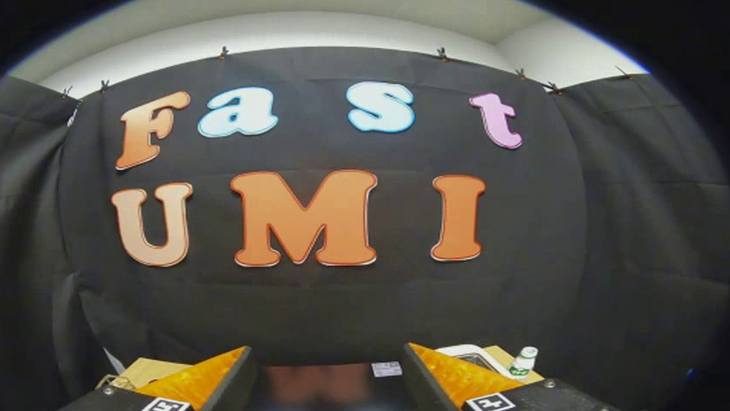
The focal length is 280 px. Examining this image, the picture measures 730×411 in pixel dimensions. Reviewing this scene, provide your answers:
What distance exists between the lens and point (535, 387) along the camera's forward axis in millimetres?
69

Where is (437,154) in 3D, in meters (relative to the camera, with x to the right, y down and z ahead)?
(0.216, -0.178, 0.819)

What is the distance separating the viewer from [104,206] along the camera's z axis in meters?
0.669

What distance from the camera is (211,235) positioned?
0.725m

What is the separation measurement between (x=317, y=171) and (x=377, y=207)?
202 millimetres

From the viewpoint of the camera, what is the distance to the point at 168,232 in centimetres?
70.7

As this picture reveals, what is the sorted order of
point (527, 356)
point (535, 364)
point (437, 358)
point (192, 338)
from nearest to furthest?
point (437, 358), point (527, 356), point (192, 338), point (535, 364)

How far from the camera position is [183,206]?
71.9cm

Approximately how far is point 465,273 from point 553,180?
543 millimetres

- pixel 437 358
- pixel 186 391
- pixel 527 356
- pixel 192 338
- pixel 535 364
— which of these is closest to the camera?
pixel 186 391

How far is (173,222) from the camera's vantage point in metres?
0.711

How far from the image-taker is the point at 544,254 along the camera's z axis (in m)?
0.859

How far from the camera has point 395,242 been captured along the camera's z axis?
0.789 meters

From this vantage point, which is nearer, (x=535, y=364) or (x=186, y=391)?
(x=186, y=391)

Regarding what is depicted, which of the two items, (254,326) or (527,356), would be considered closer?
(527,356)

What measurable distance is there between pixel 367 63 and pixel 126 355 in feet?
4.899

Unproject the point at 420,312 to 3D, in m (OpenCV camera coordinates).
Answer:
(0.177, 0.361, 0.787)

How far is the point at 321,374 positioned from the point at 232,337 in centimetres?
46.2

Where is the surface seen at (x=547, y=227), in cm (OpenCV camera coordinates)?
(66.4, 5.4, 86.6)

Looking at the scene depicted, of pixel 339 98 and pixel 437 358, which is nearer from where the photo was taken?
pixel 437 358

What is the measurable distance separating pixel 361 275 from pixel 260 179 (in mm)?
422

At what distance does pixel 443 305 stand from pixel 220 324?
704mm

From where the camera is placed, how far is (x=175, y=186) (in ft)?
2.345
